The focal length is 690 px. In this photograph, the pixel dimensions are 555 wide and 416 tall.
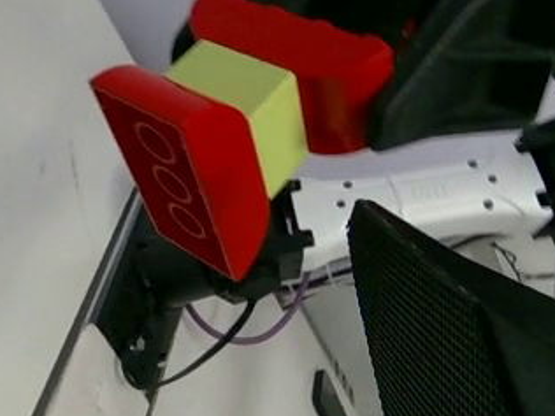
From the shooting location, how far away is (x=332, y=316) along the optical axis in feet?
3.54

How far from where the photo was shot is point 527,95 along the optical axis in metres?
0.23

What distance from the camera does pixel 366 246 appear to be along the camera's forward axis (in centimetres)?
14.3

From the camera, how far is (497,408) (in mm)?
88

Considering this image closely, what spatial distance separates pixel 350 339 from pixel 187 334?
1.584ft

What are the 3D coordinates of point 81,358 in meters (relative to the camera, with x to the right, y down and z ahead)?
(-0.138, 0.106, 0.483)

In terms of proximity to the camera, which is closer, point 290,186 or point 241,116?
point 241,116

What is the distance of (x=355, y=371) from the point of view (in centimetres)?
114.0

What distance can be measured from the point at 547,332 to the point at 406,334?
0.114 feet

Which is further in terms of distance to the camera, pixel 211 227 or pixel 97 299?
pixel 97 299

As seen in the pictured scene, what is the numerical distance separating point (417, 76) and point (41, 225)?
1.249 feet

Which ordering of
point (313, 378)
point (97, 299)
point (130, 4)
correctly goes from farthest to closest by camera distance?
point (313, 378), point (130, 4), point (97, 299)

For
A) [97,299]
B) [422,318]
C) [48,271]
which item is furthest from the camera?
[97,299]

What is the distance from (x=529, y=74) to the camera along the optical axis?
222 mm

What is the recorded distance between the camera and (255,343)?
2.710 feet

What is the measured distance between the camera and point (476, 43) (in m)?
0.20

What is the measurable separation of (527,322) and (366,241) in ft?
0.18

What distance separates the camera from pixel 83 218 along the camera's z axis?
551mm

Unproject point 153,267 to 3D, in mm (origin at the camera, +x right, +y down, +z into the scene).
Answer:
(-105, 50, 580)

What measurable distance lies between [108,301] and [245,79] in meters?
0.39

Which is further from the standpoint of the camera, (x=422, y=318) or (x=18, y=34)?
(x=18, y=34)

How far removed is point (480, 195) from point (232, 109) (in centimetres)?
42.3

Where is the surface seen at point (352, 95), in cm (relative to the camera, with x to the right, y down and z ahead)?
(1.9, -2.8, 17.5)
